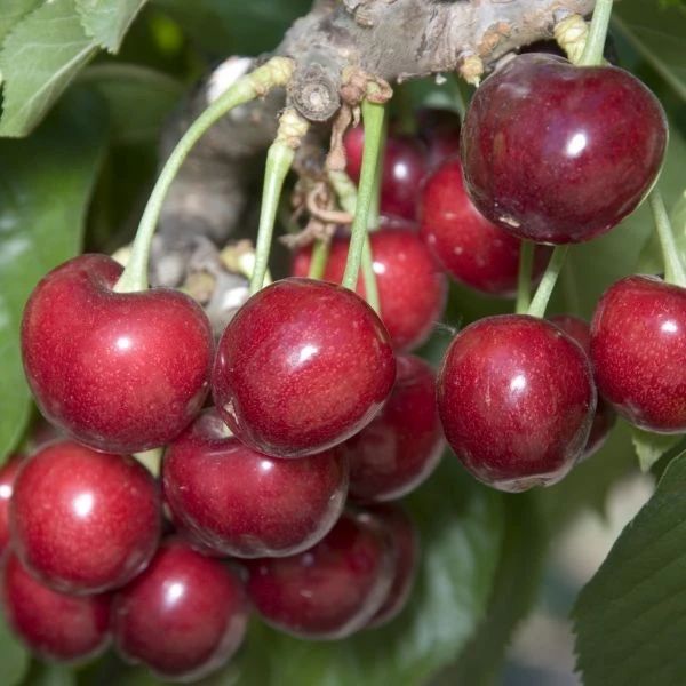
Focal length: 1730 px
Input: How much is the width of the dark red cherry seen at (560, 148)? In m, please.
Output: Around 0.026 m
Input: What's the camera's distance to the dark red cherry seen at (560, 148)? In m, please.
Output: Around 0.216 m
